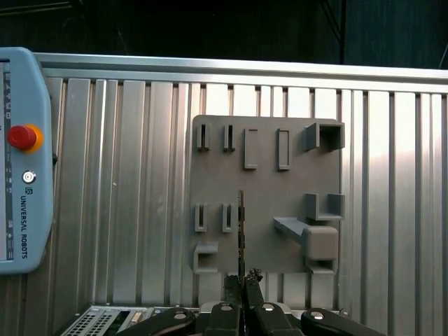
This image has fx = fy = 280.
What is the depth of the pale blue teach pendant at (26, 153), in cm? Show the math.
Actual size: about 28.5 cm
Edge pixels: (26, 50), (26, 272)
Size in pixels = 272 - 50 = 222 px
Distance from the camera = focal length * actual size / size in pixels = 280 * 28.5 / 222 = 35.9 cm
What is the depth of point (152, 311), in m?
0.35
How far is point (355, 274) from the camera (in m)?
0.39
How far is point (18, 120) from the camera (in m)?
0.35
